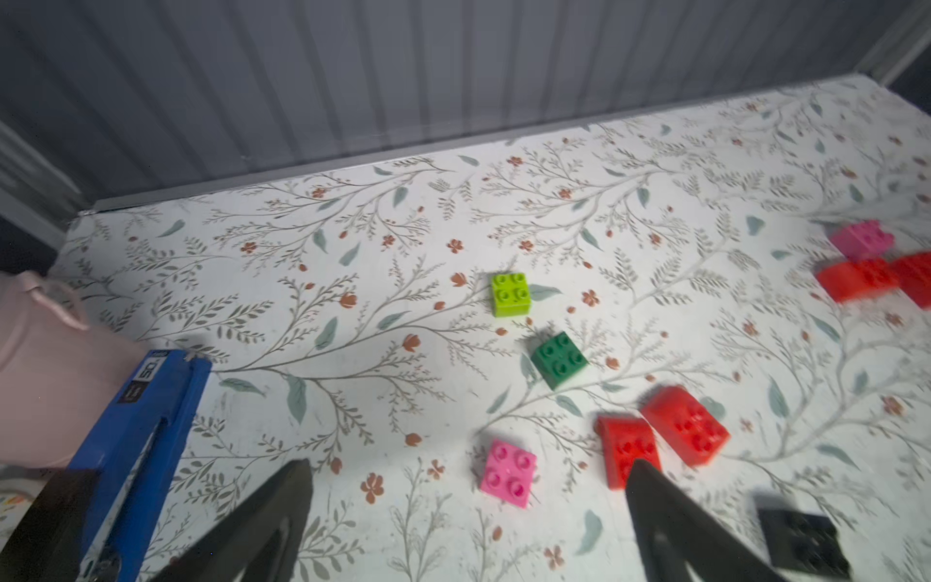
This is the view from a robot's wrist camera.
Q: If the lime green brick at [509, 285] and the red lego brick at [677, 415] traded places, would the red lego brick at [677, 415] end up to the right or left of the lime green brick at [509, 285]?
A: left
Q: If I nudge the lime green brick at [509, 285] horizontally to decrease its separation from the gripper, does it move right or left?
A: left
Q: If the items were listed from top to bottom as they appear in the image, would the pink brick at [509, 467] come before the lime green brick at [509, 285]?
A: no
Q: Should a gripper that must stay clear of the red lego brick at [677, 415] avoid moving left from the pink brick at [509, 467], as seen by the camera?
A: no
